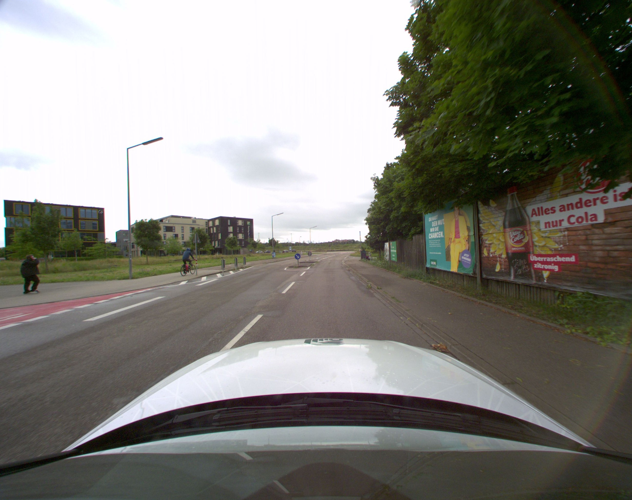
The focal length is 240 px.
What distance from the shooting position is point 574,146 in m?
2.32

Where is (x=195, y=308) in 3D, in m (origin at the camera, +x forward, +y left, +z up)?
(6.68, 3.52, -1.67)

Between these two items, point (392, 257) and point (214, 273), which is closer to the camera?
point (214, 273)

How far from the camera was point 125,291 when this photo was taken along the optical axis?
430 inches

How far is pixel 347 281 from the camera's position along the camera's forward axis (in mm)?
11846

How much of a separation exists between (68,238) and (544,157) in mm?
62719

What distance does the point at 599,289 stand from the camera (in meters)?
4.00

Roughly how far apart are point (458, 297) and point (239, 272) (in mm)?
16471

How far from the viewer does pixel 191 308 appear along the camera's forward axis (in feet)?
22.0

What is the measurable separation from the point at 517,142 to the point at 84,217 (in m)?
97.5

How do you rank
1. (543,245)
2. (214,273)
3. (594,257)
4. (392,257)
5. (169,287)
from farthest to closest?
(392,257), (214,273), (169,287), (543,245), (594,257)

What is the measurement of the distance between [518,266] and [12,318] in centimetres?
1308

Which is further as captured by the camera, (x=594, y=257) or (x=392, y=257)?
(x=392, y=257)

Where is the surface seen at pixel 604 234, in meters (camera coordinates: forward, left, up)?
(3.85, -4.63, 0.23)

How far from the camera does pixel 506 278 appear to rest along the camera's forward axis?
5968 millimetres

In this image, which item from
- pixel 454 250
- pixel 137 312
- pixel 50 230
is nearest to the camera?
pixel 137 312

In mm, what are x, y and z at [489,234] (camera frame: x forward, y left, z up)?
(6501, -4645, 370)

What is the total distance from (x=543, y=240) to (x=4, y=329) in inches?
473

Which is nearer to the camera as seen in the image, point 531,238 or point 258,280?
point 531,238

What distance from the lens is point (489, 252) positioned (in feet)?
21.4

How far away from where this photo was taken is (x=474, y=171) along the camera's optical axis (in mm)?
5035

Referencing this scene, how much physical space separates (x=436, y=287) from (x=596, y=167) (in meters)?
5.60

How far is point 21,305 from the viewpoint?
8.53 meters
